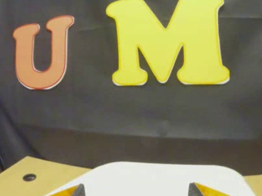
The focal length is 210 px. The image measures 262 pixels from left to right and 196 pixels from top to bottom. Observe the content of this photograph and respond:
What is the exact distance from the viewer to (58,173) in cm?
71.8

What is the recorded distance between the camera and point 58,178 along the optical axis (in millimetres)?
680

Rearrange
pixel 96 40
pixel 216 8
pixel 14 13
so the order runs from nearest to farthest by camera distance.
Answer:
pixel 216 8
pixel 96 40
pixel 14 13

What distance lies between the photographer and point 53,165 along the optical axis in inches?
30.73

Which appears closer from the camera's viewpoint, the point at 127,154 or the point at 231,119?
the point at 231,119

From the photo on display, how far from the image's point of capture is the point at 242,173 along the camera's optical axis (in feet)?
1.902

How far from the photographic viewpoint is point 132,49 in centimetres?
61.5

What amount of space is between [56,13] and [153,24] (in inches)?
15.10

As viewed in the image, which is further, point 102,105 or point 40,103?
point 40,103

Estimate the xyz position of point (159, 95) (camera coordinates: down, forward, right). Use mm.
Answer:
(-10, 618, 86)

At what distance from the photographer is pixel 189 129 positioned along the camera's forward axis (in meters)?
0.604

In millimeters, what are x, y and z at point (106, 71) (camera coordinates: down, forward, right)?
(-97, 665, -80)

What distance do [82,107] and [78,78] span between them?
0.386ft

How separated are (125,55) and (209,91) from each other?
0.282 meters

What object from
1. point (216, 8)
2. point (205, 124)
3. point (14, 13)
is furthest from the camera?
point (14, 13)

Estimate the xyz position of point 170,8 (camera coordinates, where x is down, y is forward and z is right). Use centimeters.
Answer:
(-29.7, 54.3, 11.3)

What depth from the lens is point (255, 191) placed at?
49.4 centimetres

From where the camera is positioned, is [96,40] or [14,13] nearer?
[96,40]

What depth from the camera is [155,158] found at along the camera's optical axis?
66.5 cm

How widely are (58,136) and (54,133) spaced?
0.84 inches

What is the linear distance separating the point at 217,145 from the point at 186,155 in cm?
10.7

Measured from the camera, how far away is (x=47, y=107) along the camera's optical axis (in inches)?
30.39

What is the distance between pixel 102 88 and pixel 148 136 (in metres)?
0.236
